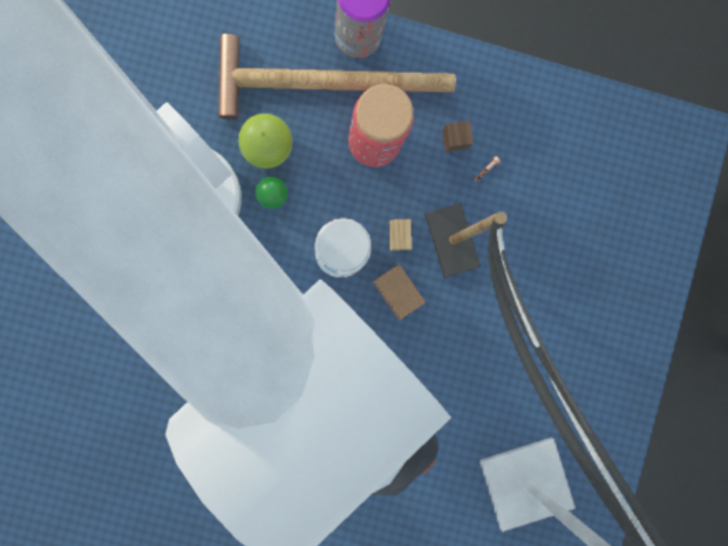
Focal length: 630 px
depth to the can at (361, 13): 77.5 cm.
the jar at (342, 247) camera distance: 77.3 cm.
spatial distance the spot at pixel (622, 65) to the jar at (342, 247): 116.7 cm.
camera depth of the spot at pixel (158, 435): 85.0 cm.
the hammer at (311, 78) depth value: 86.5 cm.
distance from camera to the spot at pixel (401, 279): 85.9 cm.
